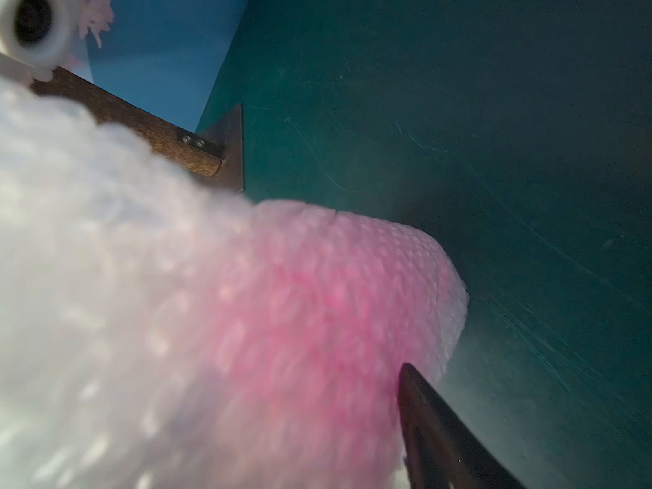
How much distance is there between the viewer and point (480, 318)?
219 millimetres

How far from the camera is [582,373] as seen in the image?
7.41 inches

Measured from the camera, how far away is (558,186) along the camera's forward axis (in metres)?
0.206

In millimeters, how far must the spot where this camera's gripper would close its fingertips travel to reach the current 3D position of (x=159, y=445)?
47

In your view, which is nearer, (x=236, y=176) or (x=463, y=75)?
(x=463, y=75)

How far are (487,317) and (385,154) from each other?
16.0cm

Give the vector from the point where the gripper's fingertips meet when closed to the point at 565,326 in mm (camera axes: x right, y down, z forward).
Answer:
(162, 1, 98)

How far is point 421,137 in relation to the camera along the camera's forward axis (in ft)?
0.860

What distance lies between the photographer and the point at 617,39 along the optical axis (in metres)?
0.199

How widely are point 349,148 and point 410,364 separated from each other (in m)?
0.243

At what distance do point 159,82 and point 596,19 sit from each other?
1.835 ft

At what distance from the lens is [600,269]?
0.190 meters

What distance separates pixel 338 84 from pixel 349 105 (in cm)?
3.5

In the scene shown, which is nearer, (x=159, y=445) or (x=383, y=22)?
(x=159, y=445)

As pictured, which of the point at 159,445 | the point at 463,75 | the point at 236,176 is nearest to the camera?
the point at 159,445

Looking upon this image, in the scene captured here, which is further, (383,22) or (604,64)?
(383,22)

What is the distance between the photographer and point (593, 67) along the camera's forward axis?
0.668ft

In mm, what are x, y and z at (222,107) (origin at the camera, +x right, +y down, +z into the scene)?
(-187, -229, 465)

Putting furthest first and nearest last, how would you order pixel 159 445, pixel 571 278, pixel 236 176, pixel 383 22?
1. pixel 236 176
2. pixel 383 22
3. pixel 571 278
4. pixel 159 445

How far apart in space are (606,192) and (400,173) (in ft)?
0.446

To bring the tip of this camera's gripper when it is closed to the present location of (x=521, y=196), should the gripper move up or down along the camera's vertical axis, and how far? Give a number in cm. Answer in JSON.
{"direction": "up", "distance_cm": 8.1}

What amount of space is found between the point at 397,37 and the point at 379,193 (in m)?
0.156

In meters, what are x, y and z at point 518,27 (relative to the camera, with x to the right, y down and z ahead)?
(0.152, -0.162, 0.230)

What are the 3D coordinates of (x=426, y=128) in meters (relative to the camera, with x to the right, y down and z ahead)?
(0.091, -0.100, 0.260)

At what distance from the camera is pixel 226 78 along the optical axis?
473 millimetres

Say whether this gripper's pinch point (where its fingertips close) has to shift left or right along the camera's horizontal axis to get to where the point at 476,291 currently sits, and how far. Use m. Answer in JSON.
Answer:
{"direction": "right", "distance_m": 0.122}

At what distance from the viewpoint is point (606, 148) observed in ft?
0.642
